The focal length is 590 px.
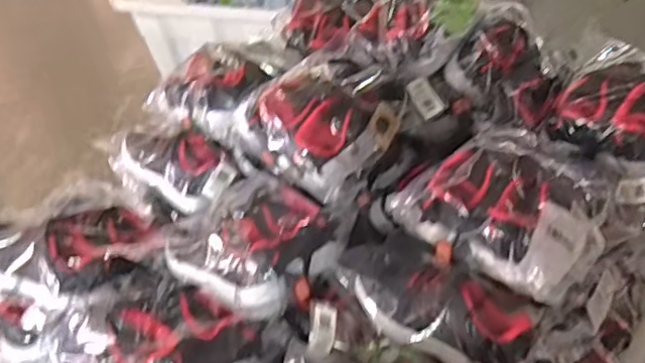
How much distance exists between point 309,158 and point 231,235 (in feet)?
0.403

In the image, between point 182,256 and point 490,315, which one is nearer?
point 490,315

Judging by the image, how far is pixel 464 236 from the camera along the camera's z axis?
0.603m

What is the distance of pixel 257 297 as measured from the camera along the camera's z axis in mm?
609

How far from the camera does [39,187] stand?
2182 mm

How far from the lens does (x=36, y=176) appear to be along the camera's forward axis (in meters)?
2.251

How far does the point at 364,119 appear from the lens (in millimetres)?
695

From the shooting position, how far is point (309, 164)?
66.6 centimetres

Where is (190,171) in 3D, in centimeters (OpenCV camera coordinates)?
(-17.4, -1.3, 78.3)

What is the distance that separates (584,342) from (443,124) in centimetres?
32.3

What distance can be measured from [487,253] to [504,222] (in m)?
0.039

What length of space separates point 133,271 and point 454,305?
0.378 m

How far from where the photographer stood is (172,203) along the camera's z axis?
783mm

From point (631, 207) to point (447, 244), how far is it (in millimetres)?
191

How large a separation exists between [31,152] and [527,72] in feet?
7.173

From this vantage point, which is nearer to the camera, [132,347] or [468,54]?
[132,347]

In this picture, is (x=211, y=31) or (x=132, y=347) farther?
(x=211, y=31)

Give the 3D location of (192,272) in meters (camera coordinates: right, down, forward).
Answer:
(-0.144, 0.101, 0.658)

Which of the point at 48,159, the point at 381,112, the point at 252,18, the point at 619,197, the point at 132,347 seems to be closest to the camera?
the point at 132,347

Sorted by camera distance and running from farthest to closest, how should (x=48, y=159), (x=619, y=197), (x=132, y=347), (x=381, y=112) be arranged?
1. (x=48, y=159)
2. (x=381, y=112)
3. (x=619, y=197)
4. (x=132, y=347)

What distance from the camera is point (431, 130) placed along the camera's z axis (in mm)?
815

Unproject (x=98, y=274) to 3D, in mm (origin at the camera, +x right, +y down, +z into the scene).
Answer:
(-254, 106, 671)

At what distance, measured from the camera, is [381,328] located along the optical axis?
60.2cm
